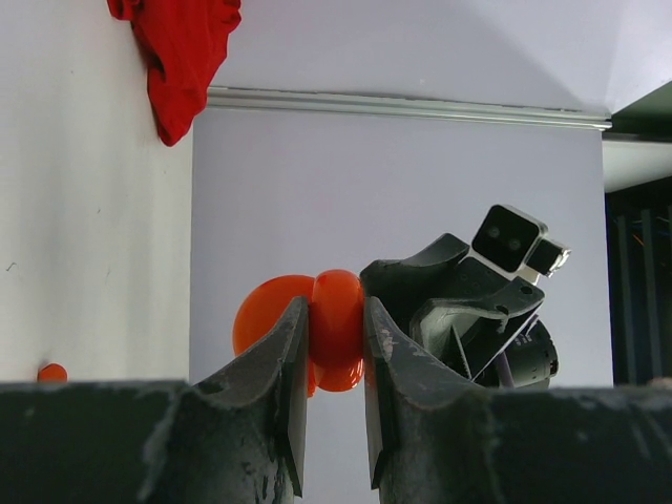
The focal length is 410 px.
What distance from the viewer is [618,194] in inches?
82.94

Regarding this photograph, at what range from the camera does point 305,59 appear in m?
0.728

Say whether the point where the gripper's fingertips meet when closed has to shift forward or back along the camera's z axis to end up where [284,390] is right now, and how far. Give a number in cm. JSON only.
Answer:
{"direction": "back", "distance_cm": 7.0}

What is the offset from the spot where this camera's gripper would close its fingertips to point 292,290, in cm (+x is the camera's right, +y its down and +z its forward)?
(-1.8, -0.3, 1.6)

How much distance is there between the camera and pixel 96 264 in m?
0.337

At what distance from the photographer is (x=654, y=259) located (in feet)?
6.291

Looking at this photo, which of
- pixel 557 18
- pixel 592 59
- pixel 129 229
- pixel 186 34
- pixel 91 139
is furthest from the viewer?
pixel 592 59

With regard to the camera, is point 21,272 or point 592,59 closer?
point 21,272

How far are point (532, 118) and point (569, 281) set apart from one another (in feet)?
1.236

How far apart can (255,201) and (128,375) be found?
18.10 inches

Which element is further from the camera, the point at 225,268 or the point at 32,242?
the point at 225,268

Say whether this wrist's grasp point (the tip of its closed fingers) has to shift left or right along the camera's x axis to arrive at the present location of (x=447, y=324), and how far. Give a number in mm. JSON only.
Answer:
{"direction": "right", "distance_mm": 58}

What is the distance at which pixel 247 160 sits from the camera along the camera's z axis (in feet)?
2.679

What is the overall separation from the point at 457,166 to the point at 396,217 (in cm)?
18.2

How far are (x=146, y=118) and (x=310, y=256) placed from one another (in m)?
0.420

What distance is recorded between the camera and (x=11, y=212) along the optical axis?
22.7 cm

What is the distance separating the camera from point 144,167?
465mm

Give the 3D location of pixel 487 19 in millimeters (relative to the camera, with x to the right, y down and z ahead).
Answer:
(227, -362, 634)

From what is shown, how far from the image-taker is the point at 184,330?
675mm

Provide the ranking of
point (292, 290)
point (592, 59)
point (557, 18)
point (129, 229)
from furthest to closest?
1. point (592, 59)
2. point (557, 18)
3. point (129, 229)
4. point (292, 290)

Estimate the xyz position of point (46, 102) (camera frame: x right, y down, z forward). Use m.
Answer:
(-0.192, -0.097, 0.263)

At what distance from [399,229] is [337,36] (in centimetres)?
38.2

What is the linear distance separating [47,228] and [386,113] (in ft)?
2.366

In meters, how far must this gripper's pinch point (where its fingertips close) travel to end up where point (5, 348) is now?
0.200

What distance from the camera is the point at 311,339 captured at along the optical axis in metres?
0.141

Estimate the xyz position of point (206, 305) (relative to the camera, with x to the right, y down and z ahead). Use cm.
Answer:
(-25.9, 10.3, 77.8)

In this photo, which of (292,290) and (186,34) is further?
(186,34)
